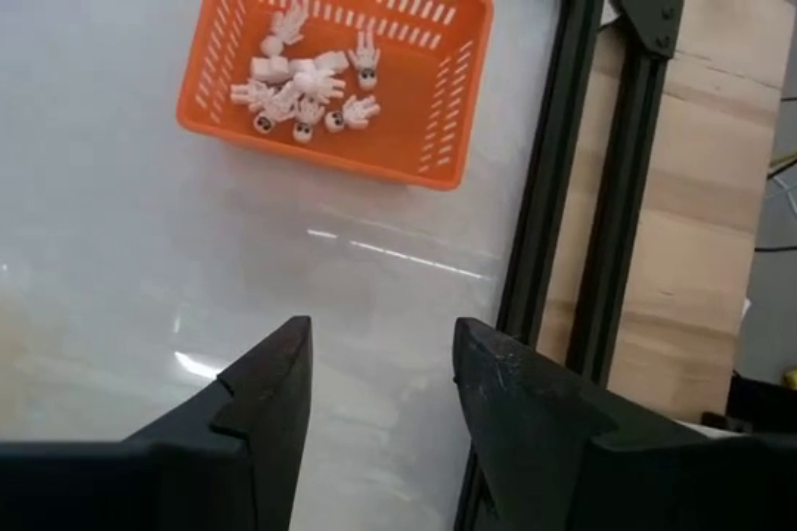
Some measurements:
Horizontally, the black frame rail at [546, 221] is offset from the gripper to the right.
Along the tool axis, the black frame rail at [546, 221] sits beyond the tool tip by twenty-one centimetres.
